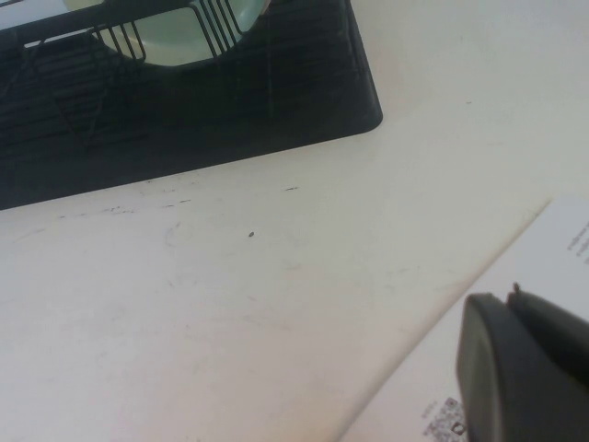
> Which is further into the scene, point [80, 173] or the white printed sheet at [552, 249]?
A) the white printed sheet at [552, 249] B) point [80, 173]
B
> Looking at this photo, what's the depth of point [548, 206]?
A) 13 cm B) 20 cm C) 30 cm D) 47 cm
C
> Checking: how far is point [381, 279] from my camera right now?
A) 29 cm B) 13 cm
A
> Tell me the distance between point [311, 97] and the white printed sheet at [552, 249].
A) 22 cm B) 14 cm
A
> Range to point [406, 295]?
A) 28 cm B) 46 cm C) 17 cm
A
> Kindly provide the distance between point [80, 173] and point [548, 206].
A) 32 cm B) 9 cm C) 17 cm
A
> From this vantage point, how far off is point [311, 97]?
A) 110 cm B) 42 cm C) 68 cm D) 26 cm
B
